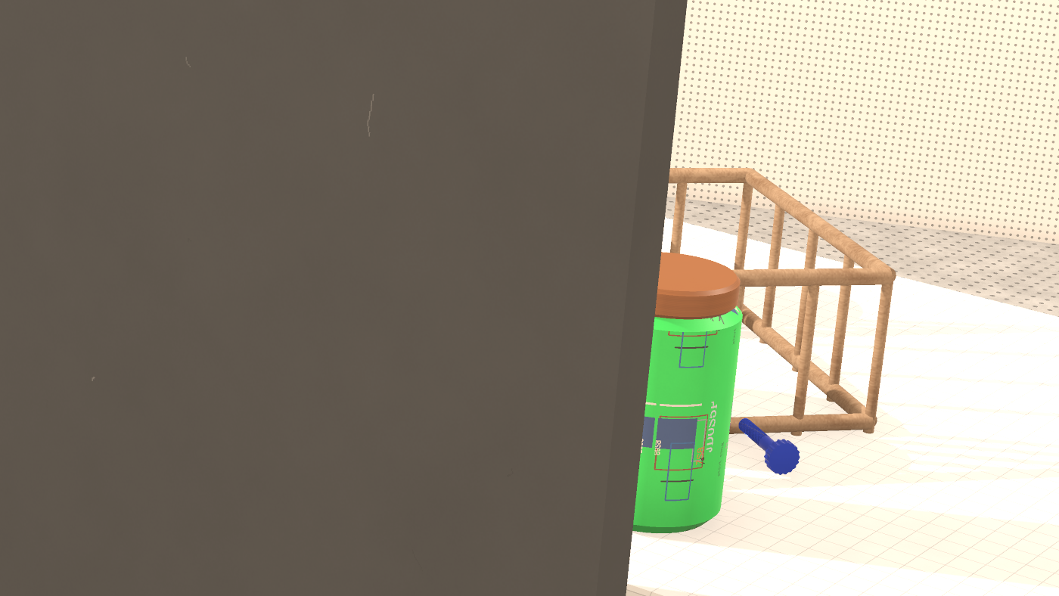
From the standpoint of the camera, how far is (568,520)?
88.1 centimetres

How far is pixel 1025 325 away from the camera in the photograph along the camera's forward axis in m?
1.814

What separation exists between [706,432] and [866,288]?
49.7cm

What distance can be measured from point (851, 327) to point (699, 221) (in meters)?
3.251

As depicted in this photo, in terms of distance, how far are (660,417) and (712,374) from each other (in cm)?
3.5

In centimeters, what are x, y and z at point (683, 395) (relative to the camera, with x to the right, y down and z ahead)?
(7.9, 5.0, 138.1)

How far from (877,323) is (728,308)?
206 mm

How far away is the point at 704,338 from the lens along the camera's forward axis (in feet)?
4.511

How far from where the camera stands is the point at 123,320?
97.1cm

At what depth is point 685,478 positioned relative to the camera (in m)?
1.397

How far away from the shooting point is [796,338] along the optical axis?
5.499 ft

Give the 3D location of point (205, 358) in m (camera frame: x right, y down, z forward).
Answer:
(-0.114, 0.021, 0.953)

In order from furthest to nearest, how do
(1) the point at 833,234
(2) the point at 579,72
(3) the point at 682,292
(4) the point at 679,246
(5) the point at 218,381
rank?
(4) the point at 679,246
(1) the point at 833,234
(3) the point at 682,292
(5) the point at 218,381
(2) the point at 579,72

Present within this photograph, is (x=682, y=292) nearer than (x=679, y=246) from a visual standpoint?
Yes

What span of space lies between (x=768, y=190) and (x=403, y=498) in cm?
82.8

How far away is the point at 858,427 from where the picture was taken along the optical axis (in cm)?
157.9

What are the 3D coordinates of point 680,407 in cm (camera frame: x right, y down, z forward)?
(7.7, 5.6, 138.3)

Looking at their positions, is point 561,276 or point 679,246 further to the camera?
point 679,246

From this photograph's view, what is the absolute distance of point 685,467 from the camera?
1395 mm

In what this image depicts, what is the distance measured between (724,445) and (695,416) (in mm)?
34

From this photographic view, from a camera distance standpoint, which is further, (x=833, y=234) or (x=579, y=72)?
(x=833, y=234)

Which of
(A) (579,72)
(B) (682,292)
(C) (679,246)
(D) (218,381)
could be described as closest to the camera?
(A) (579,72)

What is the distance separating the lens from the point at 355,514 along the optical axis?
93.1cm
